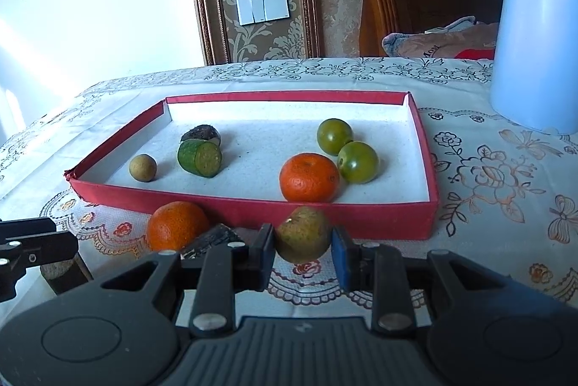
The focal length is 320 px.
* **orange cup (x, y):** Orange cup not visible
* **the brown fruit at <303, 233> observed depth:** 0.131 m
